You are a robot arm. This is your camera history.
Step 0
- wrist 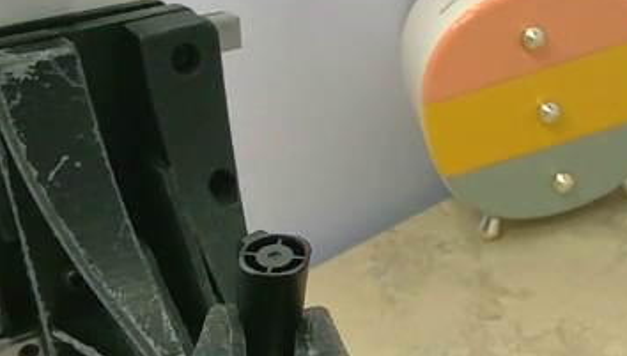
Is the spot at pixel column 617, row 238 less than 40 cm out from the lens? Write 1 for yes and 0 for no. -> 0
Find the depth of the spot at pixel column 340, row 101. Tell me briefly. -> It's roughly 87 cm from the lens.
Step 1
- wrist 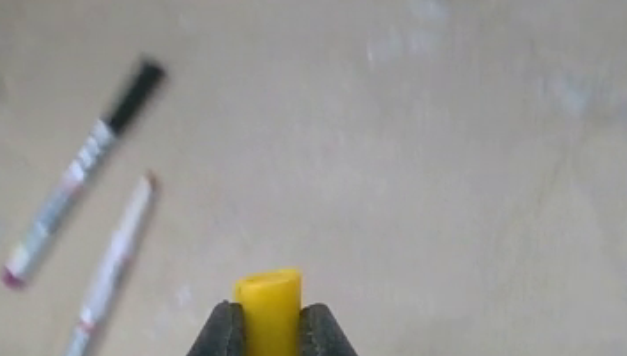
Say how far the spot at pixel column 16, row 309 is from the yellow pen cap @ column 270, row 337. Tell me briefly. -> ~31 cm
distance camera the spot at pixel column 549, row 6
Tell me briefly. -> Depth: 33 cm.
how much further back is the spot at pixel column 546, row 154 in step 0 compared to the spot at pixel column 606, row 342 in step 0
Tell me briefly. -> Close to 11 cm.
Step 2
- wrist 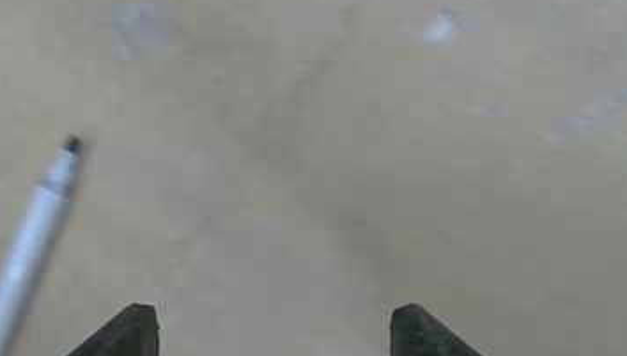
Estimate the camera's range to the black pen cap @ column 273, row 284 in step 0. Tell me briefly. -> Around 12 cm.
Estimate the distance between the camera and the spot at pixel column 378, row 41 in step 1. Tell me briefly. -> That's 36 cm.
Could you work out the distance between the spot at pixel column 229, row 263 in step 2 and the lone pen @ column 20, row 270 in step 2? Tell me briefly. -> About 6 cm apart.
